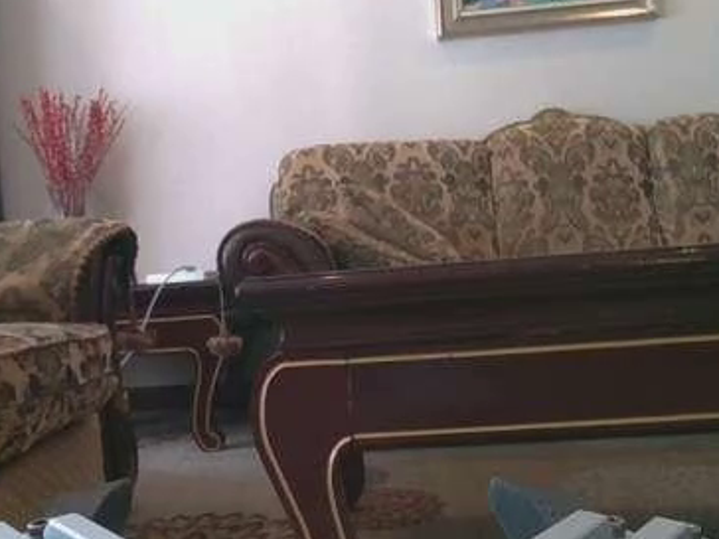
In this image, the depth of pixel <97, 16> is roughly 3.00m.
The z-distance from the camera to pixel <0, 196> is 2.96m.
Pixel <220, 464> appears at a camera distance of 2.04m.
